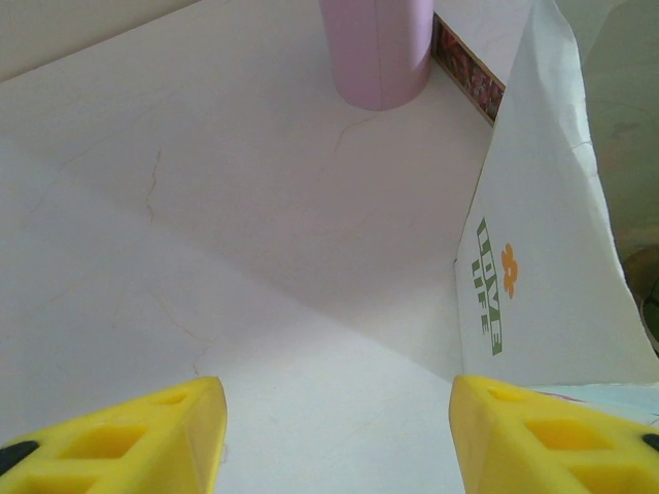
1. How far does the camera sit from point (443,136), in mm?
404 mm
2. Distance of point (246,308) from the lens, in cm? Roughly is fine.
37 cm
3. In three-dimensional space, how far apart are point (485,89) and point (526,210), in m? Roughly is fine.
0.26 m
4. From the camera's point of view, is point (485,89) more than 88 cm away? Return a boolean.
False
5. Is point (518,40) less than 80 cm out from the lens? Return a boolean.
True
